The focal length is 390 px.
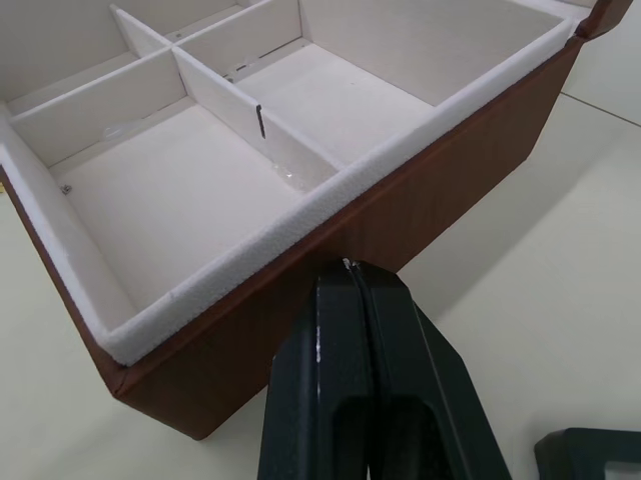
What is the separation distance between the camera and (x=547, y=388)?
0.367ft

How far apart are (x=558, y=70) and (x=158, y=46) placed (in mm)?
177

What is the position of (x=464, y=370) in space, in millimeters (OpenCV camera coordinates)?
(24, 21, 64)

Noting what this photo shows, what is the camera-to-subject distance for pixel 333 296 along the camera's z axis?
7.9cm

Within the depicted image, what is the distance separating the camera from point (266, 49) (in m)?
0.216

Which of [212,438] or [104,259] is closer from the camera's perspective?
[212,438]

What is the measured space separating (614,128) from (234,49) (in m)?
0.190

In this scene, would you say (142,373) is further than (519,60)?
No

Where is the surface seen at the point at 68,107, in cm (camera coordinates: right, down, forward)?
(-10.9, -5.9, 16.9)

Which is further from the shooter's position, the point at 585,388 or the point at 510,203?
the point at 510,203

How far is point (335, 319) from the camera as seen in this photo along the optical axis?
7.2 centimetres

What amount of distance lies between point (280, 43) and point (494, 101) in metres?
0.148

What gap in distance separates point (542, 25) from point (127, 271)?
0.556 feet

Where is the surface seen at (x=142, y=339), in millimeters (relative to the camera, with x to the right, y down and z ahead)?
(-33, 18, 73)

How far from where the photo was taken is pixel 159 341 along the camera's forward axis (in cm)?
7.6

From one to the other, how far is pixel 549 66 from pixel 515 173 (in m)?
0.051

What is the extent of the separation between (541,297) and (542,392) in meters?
0.033

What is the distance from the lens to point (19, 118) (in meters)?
0.160

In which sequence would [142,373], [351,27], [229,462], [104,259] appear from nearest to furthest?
[142,373] → [229,462] → [104,259] → [351,27]

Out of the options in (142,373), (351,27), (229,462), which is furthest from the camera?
(351,27)

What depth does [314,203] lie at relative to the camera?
0.085 m

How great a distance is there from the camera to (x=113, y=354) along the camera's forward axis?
0.071 metres

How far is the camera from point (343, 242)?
0.313ft
